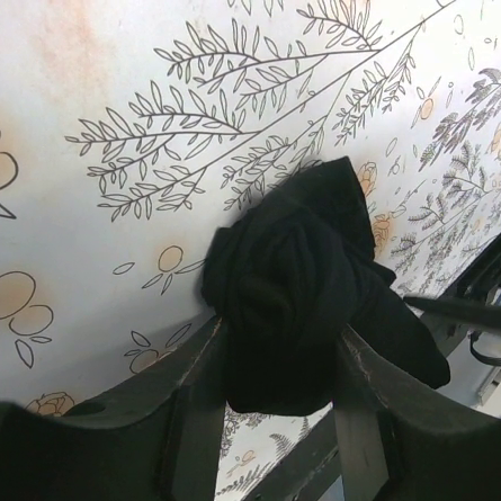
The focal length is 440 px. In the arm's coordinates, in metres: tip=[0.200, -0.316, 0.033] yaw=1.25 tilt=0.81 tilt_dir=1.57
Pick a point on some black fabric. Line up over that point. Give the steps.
Black fabric: pixel (292, 275)
Spot straight below the gripper: (277, 327)
Gap right in the picture ≈ 0.003 m
Gap up in the picture ≈ 0.024 m
Picture right, in the arm's axes = (cos(yaw), sin(yaw)) = (cos(1.25), sin(1.25)) = (0.315, 0.949)
Picture up, in the arm's axes = (-sin(yaw), cos(yaw)) = (-0.949, 0.315)
Move = gap right × picture right + gap up × picture up = 0.003 × (0.315, 0.949) + 0.024 × (-0.949, 0.315) = (-0.022, 0.010) m
Target = tip + move = (0.200, -0.316) + (-0.022, 0.010) = (0.178, -0.306) m
Length of the move = √((-0.022)² + 0.010²) = 0.024 m
Lined up already (within 0.02 m)? 0.024 ≥ 0.02, so no
